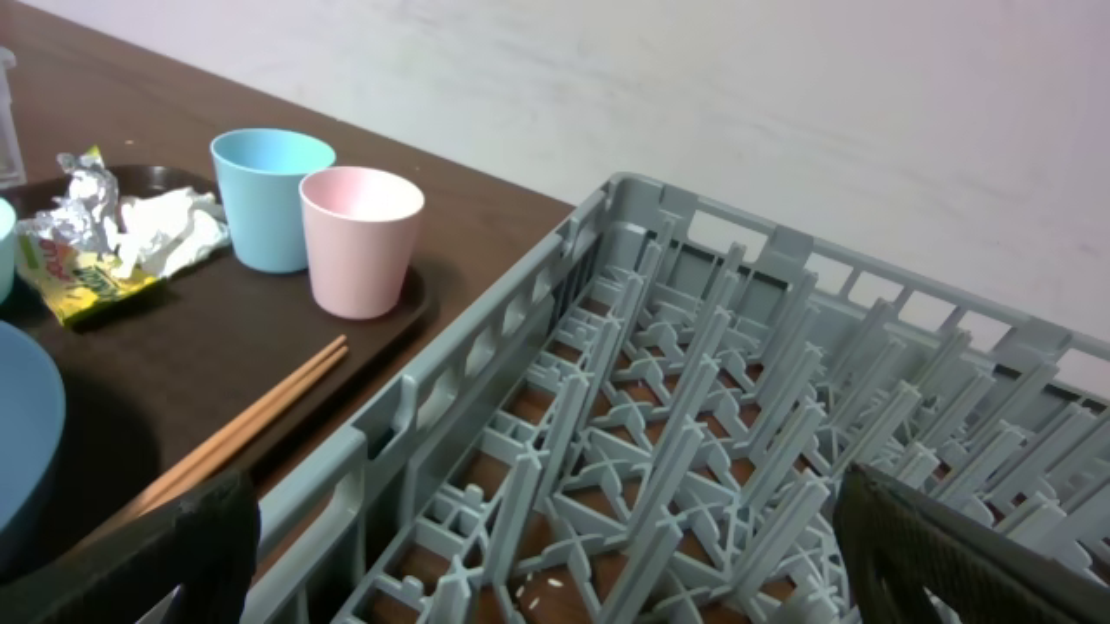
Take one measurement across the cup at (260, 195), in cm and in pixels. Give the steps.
Physical span ≈ 9.6 cm
Endpoints: (243, 262), (278, 130)
Span in pixels = √((278 − 243)² + (262 − 130)²) = 137 px
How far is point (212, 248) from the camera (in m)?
0.391
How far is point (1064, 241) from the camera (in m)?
0.489
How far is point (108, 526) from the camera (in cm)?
23.1
